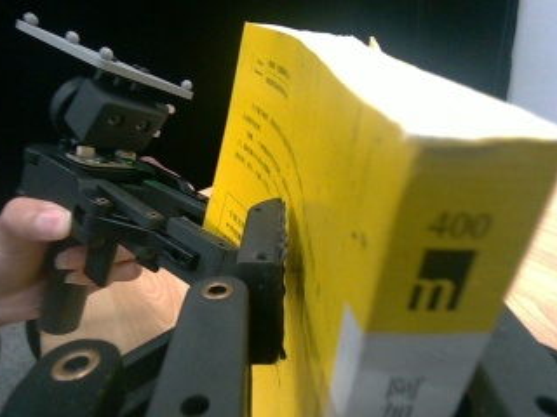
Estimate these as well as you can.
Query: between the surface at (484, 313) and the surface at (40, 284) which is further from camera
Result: surface at (40, 284)
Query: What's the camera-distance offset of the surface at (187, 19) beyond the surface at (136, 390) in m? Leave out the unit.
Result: 0.984
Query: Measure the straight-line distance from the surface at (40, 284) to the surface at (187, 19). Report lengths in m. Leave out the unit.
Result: 0.993
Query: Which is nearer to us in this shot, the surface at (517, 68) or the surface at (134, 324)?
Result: surface at (134, 324)
